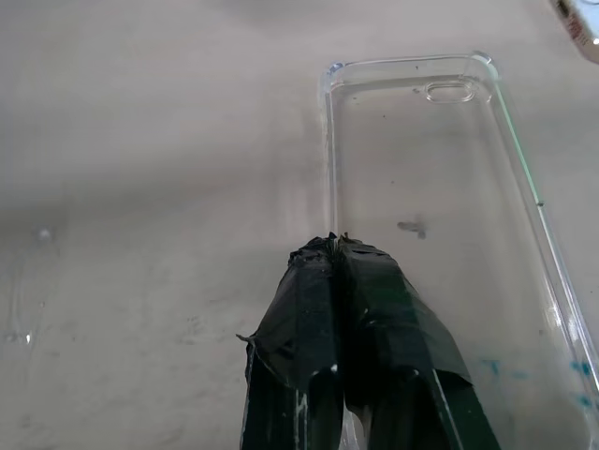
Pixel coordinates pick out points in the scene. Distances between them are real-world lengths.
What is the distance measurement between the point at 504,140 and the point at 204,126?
98 millimetres

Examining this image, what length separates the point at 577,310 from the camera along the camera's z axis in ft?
0.30

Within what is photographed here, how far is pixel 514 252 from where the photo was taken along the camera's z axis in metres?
0.10

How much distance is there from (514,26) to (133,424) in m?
0.18

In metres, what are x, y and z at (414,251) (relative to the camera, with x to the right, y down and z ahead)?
(0.034, 0.008, 0.104)

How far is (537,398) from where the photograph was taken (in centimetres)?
8.6

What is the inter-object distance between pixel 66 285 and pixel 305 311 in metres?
0.08

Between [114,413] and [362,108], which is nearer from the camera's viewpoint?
[114,413]

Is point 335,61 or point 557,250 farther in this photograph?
point 335,61

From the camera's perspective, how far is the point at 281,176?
116 millimetres

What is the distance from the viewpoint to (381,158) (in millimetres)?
118

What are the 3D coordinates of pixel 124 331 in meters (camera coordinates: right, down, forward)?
(-0.046, 0.029, 0.100)

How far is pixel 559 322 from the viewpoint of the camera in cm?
9.2

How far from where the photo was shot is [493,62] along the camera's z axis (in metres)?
0.13

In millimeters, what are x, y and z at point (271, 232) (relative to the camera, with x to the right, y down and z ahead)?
(-7, 2, 109)

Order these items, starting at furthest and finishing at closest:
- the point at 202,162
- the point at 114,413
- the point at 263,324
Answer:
1. the point at 202,162
2. the point at 114,413
3. the point at 263,324

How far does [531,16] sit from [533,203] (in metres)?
0.08

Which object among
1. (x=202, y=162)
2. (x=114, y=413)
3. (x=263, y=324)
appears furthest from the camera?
(x=202, y=162)

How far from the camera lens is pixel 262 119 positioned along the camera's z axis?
12.5 cm

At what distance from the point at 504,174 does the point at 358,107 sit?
2.01 inches

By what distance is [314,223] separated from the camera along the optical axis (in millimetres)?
109

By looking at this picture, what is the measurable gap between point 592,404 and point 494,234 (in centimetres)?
4.5

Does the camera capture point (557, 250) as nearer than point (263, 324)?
No
